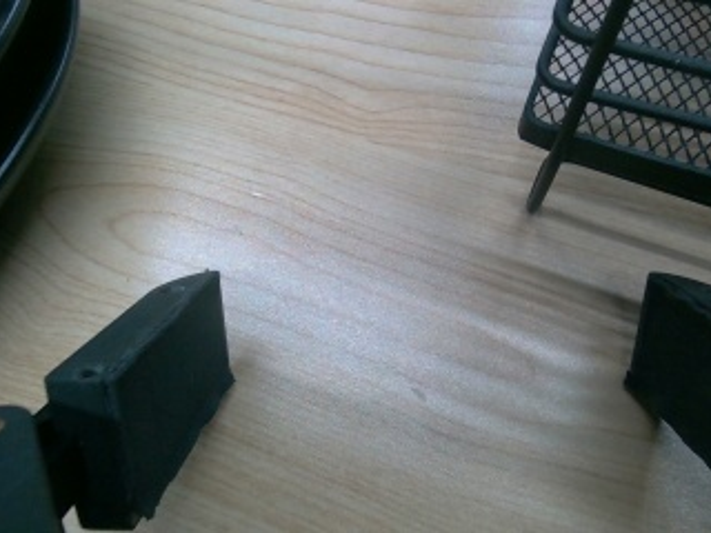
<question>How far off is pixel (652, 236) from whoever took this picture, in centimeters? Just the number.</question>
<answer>10.9</answer>
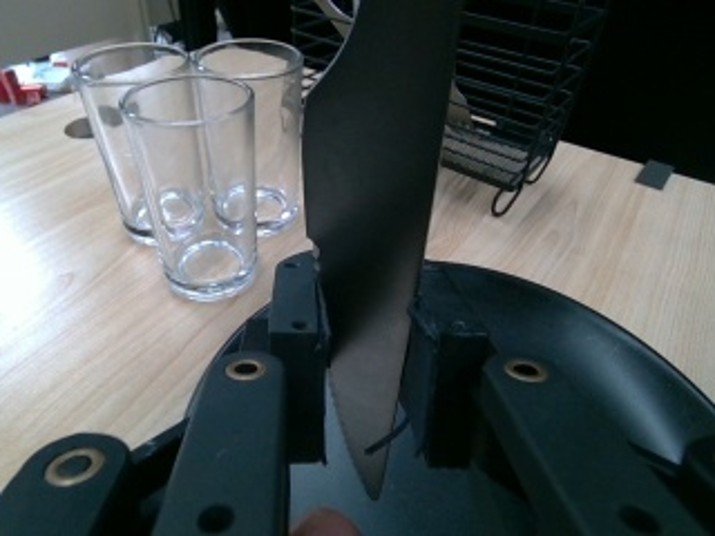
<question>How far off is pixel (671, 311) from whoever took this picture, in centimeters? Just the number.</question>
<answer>30.5</answer>
